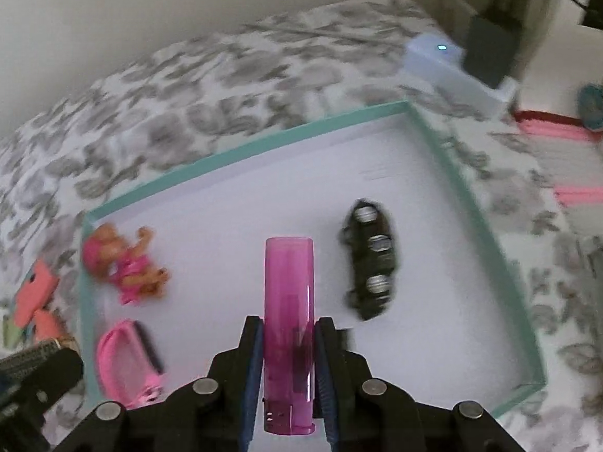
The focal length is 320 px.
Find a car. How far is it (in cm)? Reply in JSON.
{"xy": [371, 259], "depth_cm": 18.0}
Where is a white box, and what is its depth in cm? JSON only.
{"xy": [451, 76], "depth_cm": 24.3}
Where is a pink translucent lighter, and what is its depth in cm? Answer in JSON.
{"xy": [287, 323], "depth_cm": 11.8}
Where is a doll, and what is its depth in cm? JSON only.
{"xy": [126, 266], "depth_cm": 21.4}
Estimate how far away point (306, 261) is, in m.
0.123
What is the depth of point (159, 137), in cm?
29.5
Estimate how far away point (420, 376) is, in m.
0.175
